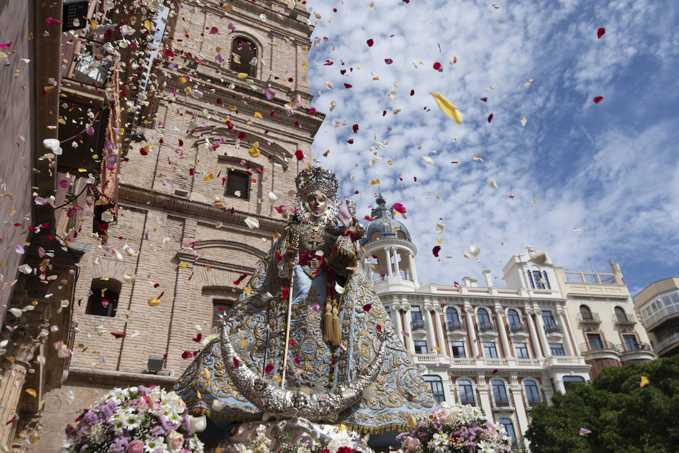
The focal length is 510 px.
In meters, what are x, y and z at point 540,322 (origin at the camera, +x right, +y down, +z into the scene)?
(13.56, 6.52, 34.48)

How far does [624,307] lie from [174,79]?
36464mm

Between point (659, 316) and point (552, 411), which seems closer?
point (552, 411)

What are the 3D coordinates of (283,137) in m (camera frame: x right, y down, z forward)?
(-1.53, -2.41, 14.12)

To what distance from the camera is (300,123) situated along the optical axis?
47.9ft

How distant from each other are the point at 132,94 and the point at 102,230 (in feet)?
10.0

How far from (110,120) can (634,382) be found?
63.7ft

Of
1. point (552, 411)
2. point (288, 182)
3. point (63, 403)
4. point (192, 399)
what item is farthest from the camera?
point (552, 411)

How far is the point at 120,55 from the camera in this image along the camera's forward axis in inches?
330

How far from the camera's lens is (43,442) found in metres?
8.15

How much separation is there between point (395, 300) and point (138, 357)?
80.7ft

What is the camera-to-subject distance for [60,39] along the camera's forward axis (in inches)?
171

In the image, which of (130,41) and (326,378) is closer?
(326,378)

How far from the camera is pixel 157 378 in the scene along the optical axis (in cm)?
937

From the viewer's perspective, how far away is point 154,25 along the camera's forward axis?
9.82 meters

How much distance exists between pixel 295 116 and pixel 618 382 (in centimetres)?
1604

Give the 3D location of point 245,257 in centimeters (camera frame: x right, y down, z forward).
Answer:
(-220, 73, 1199)

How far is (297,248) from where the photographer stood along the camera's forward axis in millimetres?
5774

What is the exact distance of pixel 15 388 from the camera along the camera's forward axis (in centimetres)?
587

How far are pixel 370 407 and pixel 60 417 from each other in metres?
6.34

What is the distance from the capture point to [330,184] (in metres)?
6.47

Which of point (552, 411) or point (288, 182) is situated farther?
point (552, 411)

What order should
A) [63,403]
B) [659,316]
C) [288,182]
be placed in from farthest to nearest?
[659,316] → [288,182] → [63,403]
